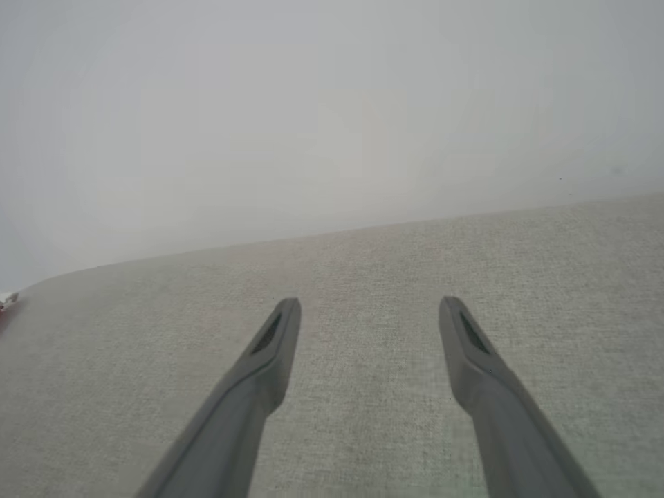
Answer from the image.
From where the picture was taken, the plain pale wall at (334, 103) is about 42.2 cm away.
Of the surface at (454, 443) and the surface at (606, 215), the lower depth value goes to the surface at (454, 443).
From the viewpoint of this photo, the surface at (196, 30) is 41.0 cm away.
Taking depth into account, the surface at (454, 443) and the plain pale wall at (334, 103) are 38.8 cm apart.
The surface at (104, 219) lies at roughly 64.2 cm from the camera.
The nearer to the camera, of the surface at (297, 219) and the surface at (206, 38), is the surface at (206, 38).
